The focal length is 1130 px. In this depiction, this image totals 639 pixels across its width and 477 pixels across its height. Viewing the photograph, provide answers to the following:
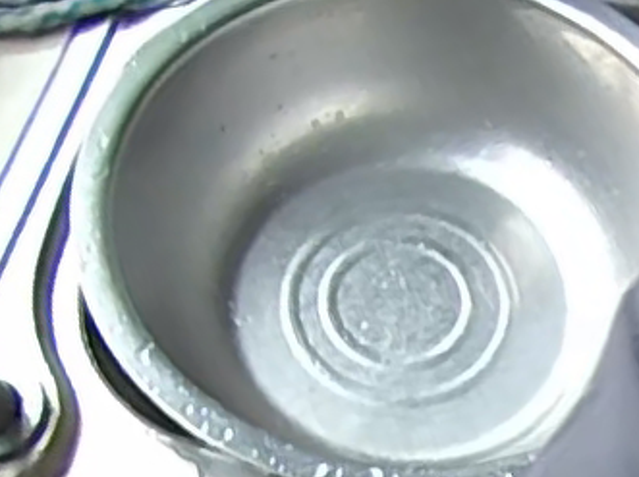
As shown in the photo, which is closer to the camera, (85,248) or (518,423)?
(85,248)

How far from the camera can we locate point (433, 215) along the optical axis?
0.660m

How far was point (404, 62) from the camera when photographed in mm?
645

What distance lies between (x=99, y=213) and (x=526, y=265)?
9.88 inches

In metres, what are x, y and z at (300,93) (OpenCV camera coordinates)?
(-0.011, -0.083, 0.652)

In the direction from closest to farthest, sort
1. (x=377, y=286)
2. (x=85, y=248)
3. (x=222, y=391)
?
(x=85, y=248), (x=222, y=391), (x=377, y=286)

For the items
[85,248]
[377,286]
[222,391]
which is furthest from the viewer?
[377,286]

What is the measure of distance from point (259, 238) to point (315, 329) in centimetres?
6.7

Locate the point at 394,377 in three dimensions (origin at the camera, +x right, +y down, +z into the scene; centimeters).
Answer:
(4.0, 7.4, 60.2)

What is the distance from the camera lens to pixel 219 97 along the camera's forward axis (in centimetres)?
63.1

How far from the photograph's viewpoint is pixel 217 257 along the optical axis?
0.634 meters

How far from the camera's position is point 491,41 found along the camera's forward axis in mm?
636

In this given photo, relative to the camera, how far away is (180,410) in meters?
0.474

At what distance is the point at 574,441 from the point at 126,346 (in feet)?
0.717

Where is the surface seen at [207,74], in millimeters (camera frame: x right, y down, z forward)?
(-61, -89, 616)

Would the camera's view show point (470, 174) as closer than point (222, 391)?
No

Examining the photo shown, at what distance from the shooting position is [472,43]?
63.7cm

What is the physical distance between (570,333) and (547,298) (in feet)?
0.083

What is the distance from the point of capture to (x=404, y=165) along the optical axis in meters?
0.672

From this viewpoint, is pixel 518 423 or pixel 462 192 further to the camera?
pixel 462 192

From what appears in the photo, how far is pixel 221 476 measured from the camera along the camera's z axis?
48.6cm

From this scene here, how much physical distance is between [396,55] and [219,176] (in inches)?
4.81

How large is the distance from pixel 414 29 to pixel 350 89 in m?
0.050
